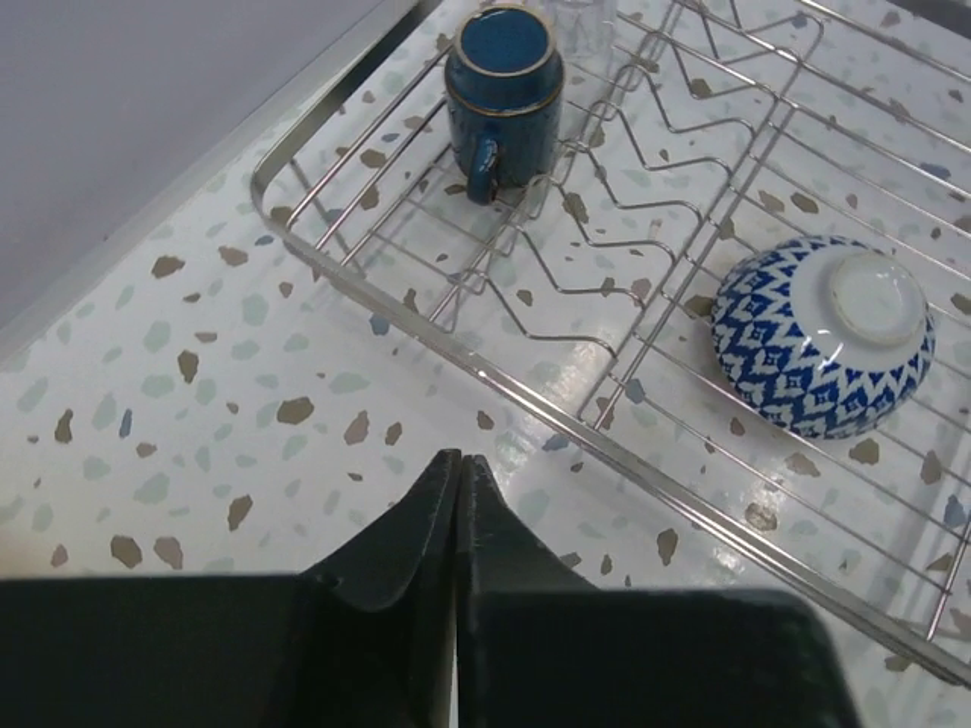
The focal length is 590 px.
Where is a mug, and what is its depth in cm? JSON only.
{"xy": [504, 67], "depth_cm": 28.8}
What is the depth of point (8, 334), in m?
0.349
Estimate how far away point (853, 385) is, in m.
0.282
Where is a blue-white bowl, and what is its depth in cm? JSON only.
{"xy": [821, 322], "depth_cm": 28.4}
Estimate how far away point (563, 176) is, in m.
0.396
